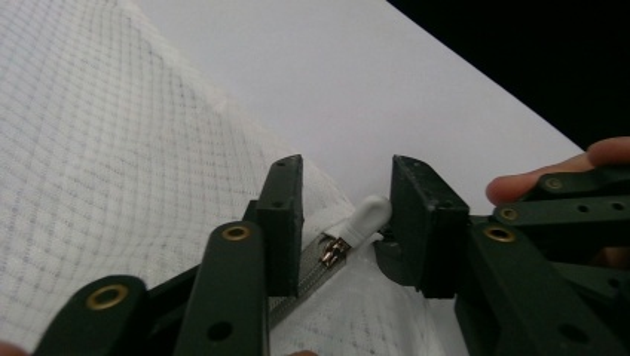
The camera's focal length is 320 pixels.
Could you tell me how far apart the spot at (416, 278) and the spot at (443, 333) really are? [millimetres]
104
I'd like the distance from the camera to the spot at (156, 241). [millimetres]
152
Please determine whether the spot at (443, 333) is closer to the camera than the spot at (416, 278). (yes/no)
no
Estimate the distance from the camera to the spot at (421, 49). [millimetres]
325
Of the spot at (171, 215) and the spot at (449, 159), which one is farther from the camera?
spot at (449, 159)
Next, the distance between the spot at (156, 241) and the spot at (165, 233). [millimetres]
5
